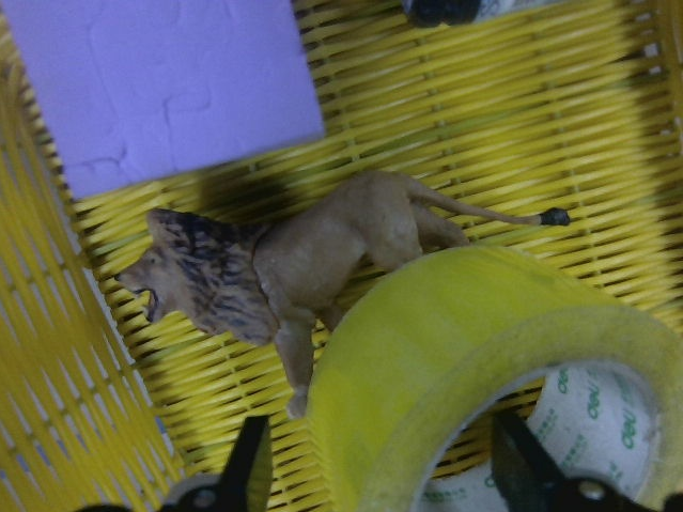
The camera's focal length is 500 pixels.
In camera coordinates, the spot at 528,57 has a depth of 6.6 inches.
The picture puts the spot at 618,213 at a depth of 7.1 inches.
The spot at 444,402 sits 4.5 inches from the camera.
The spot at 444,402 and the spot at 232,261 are 2.9 inches apart.
